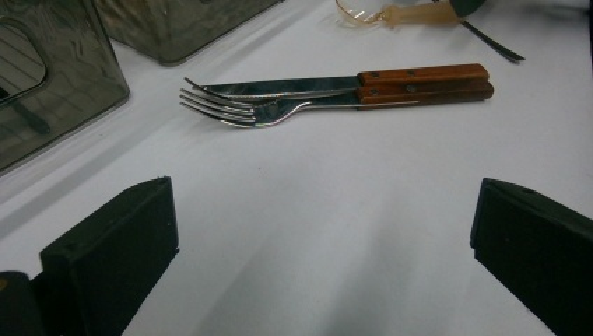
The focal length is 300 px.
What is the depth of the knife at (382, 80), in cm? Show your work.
Physical size ≈ 19.0 cm
Edge pixels: (205, 90), (489, 75)
Size in the image = √((489 − 205)² + (90 − 75)²) = 284 px
Depth = focal length × physical size / size in the image = 300 × 19.0 / 284 = 20.1 cm
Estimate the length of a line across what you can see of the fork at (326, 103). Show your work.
Physical size ≈ 18.6 cm
Edge pixels: (186, 107), (466, 101)
Size in the image = √((466 − 186)² + (107 − 101)²) = 280 px
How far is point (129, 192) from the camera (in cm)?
7.3
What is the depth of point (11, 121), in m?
0.137
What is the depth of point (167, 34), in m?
0.191
